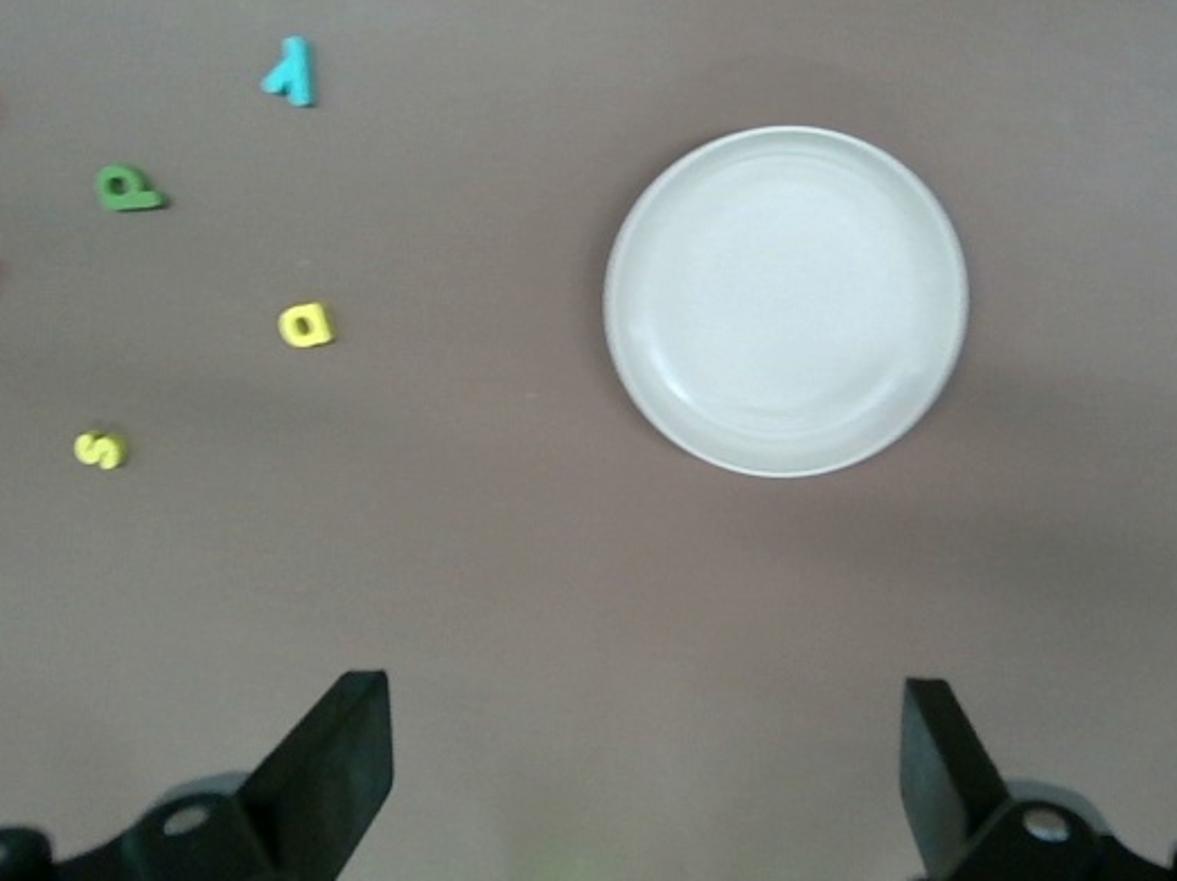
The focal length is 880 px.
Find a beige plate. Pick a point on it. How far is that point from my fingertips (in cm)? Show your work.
Where the fingertips would meet: pixel (654, 697), depth ≈ 16.4 cm
Beige plate: pixel (788, 300), depth ≈ 50.4 cm
Ahead = object depth - fingertip depth = 50.4 - 16.4 = 34.0 cm
Right of the fingertips ≈ 5.5 cm
Down from the fingertips ≈ -10.5 cm
Straight-line distance = √(ahead² + right² + down²) = √(34.0² + 5.5² + (-10.5)²) = 36.0 cm
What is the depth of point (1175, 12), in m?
0.465
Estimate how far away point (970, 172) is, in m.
0.488
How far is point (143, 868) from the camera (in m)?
0.098
